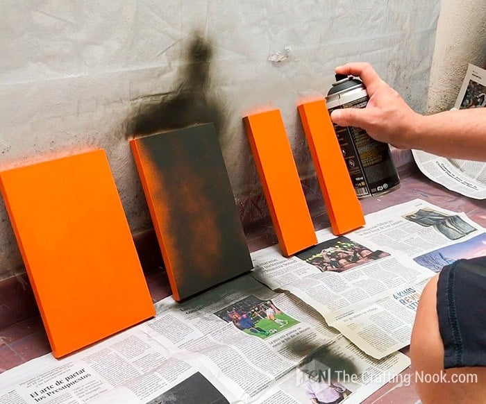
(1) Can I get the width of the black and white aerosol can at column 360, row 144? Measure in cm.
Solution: That'd be about 6.2 centimetres.
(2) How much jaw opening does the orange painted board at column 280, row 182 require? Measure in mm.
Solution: About 59 millimetres, judging by the image.
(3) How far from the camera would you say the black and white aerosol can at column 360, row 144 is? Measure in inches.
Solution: Estimated at 43.0 inches.
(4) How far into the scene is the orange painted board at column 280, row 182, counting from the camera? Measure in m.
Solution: Somewhere near 1.253 metres.
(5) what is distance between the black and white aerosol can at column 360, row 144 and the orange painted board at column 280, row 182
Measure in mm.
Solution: Close to 197 millimetres.
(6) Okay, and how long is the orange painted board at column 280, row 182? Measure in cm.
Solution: Somewhere around 22.6 centimetres.
